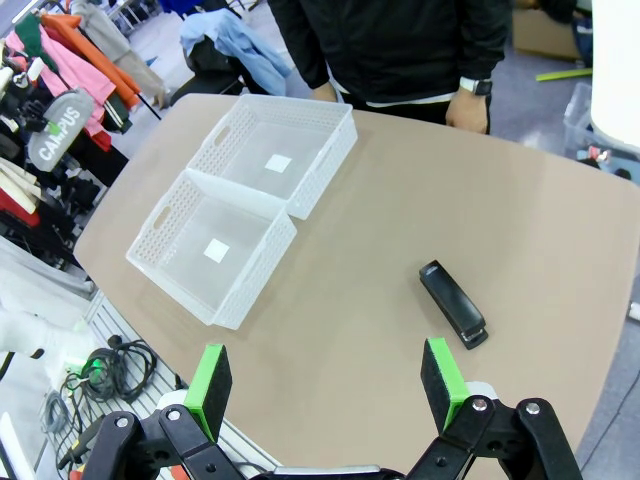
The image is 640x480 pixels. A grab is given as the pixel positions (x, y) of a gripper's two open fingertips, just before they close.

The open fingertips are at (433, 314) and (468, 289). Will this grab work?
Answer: Yes

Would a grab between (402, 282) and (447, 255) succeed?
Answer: No

